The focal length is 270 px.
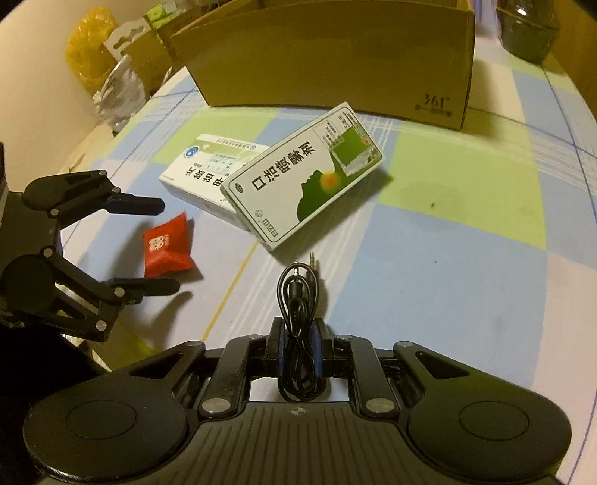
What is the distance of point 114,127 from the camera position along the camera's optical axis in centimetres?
92.0

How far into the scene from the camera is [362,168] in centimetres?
19.4

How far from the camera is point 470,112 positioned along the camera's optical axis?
23.4cm

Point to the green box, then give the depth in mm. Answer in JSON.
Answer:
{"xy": [306, 187], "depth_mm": 183}

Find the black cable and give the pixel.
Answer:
(299, 299)

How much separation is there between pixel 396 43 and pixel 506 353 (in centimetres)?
25.0

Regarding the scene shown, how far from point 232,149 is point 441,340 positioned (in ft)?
0.76

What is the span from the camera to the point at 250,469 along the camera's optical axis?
0.04m

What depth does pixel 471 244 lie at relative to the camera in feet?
0.56

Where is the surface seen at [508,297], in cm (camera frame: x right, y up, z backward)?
(14.4, -2.7, -14.8)

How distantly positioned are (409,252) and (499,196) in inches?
4.00

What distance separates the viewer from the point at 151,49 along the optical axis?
2.729 feet

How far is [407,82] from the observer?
204mm

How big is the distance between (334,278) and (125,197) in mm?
187

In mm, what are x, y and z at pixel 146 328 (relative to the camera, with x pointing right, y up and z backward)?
(-126, -60, -201)

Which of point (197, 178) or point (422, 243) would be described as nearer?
point (422, 243)

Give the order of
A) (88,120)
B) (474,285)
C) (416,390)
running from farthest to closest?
1. (88,120)
2. (474,285)
3. (416,390)

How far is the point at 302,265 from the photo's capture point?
18.2 centimetres

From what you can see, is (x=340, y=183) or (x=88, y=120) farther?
(x=88, y=120)
